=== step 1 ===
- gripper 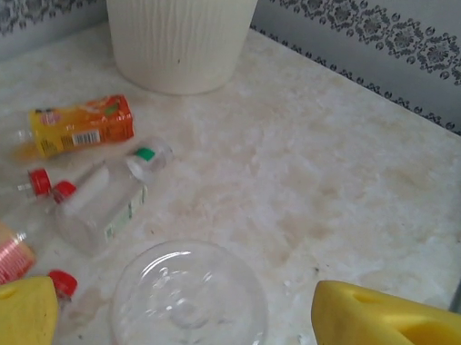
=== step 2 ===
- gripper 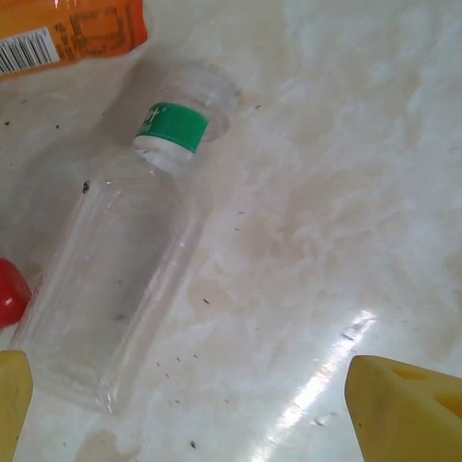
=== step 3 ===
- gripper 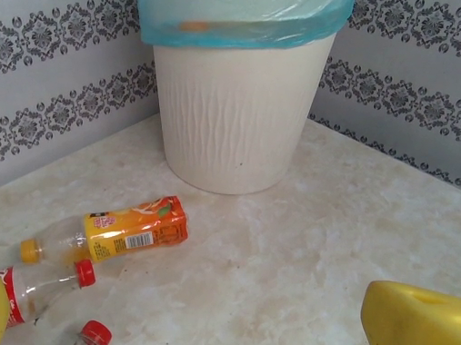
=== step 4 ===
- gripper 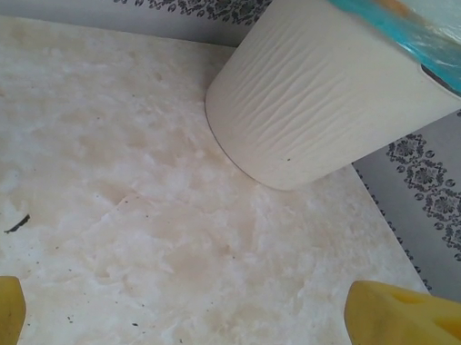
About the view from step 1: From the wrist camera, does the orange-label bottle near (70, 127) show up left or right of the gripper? Left
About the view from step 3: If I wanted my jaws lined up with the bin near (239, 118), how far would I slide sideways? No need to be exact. Right 7 centimetres
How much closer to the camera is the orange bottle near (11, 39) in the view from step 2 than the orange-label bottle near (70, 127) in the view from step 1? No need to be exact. 28 centimetres
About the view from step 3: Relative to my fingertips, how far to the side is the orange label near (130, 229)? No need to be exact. Left 7 centimetres
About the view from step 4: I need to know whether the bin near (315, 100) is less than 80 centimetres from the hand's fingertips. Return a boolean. True
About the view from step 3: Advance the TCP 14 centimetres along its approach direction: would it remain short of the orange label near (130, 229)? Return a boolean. True
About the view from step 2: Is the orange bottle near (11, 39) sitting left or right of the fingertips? Left
